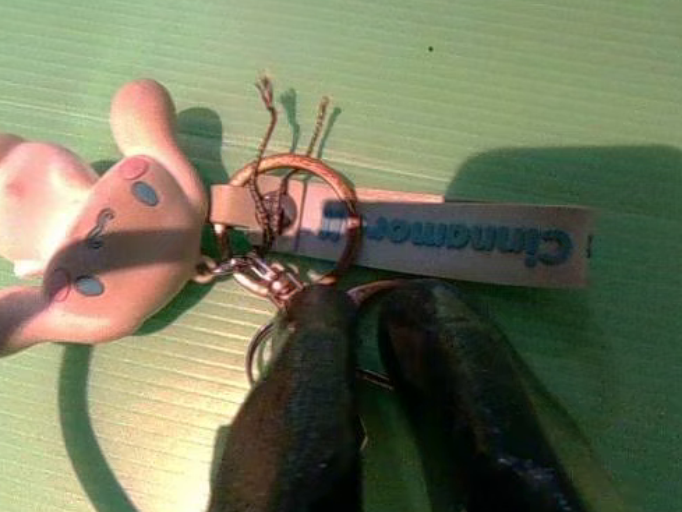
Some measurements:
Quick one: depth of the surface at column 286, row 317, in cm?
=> 9.7 cm
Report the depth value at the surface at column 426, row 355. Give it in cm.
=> 7.5 cm
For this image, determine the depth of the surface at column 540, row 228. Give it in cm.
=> 10.2 cm
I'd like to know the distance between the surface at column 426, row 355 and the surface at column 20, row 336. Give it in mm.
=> 71 mm
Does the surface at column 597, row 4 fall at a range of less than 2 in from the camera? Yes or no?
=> no
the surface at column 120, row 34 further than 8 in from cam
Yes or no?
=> no
